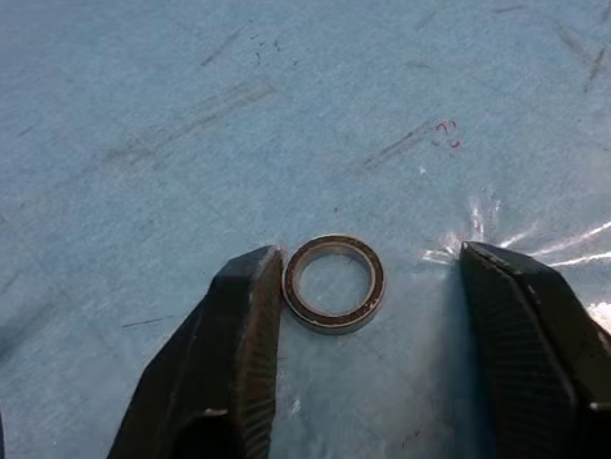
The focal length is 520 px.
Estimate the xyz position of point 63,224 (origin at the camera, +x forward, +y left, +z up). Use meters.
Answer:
(0.117, 0.054, 0.001)

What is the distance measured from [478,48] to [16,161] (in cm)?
12.5

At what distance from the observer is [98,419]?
0.093m

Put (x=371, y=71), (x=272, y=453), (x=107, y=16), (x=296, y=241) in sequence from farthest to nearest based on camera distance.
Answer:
(x=107, y=16), (x=371, y=71), (x=296, y=241), (x=272, y=453)

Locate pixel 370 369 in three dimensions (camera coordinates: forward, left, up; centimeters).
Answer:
(9.5, -1.2, -2.6)

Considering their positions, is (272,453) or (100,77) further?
(100,77)

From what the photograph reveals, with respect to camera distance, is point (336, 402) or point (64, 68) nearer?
point (336, 402)

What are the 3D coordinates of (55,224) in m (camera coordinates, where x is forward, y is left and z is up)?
(0.117, 0.056, 0.001)

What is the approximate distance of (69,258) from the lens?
0.112 meters

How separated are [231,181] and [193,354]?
5.2 centimetres

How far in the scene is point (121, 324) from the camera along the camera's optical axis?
10.3 cm

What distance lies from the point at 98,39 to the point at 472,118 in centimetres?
11.0

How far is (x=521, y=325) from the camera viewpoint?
0.082m

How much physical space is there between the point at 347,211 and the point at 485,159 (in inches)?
1.41

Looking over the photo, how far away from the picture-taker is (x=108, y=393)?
3.77 inches

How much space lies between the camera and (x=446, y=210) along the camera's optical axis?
112mm

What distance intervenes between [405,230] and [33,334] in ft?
0.256

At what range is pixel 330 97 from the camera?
0.437 feet

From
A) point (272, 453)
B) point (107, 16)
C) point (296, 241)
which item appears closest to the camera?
point (272, 453)

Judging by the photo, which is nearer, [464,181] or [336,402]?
[336,402]

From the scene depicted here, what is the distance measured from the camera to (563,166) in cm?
11.6

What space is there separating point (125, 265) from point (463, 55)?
0.103 meters

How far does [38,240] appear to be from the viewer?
11.5 cm
